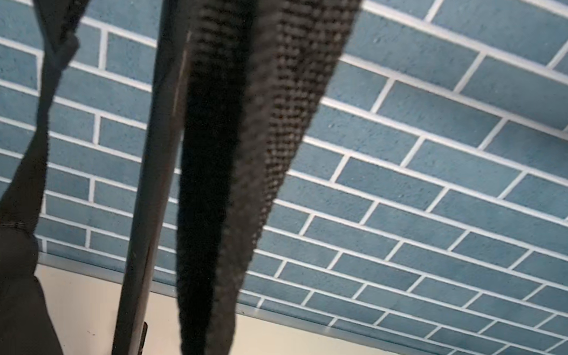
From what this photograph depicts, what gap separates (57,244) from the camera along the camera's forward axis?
406 mm

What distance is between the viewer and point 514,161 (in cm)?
45.7

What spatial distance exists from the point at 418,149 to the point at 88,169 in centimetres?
35.3

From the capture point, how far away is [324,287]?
1.732 feet

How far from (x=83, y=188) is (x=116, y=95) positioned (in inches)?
4.41

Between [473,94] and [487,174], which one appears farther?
[487,174]

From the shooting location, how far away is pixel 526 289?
1.894 ft

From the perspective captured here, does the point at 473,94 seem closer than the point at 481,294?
Yes

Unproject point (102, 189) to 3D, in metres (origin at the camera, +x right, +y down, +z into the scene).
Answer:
(-0.207, 0.012, 0.381)

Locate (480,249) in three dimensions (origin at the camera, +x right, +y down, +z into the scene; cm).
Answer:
(24.3, 9.2, 52.8)

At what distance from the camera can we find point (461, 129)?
426mm

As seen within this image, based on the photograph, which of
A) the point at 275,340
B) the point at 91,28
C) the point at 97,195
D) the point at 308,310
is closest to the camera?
the point at 91,28

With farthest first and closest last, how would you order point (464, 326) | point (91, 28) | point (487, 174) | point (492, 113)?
point (464, 326)
point (487, 174)
point (492, 113)
point (91, 28)

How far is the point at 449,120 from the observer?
42.0 centimetres

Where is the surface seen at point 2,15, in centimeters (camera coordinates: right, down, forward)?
(-23.7, -13.0, 28.2)

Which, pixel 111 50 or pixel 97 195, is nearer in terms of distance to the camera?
pixel 111 50

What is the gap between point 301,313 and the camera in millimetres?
554

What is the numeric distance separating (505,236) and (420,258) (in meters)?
0.096

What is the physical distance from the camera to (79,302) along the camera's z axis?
41.1 cm

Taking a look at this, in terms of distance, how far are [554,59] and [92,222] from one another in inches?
19.11

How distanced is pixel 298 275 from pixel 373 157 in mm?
180

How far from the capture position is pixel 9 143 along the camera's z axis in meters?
0.334

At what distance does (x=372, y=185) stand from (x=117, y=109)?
28.9 cm
